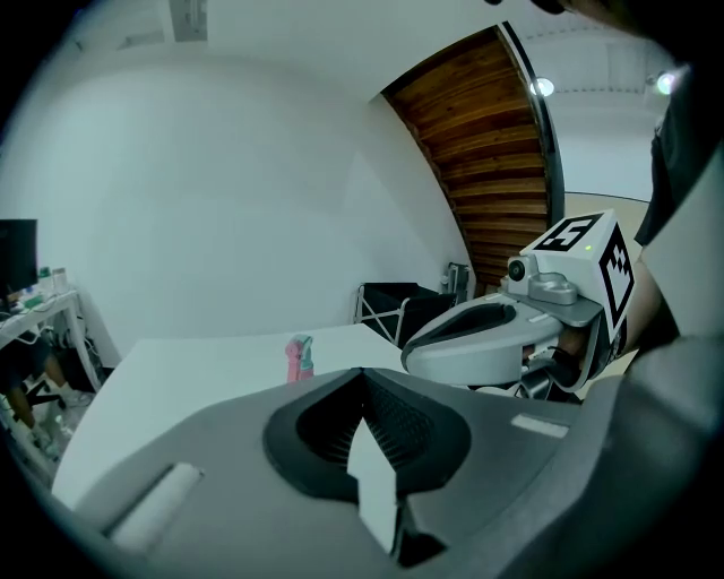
> How far is the spot at <330, 321> away from the bottle at <298, 357>?
1.33 m.
> For this photo, is the bottle at <298, 357> or the spot at <425, 158> closer to the camera?
The bottle at <298, 357>.
> What depth does the camera see the spot at <508, 257> at?
2.17 m.
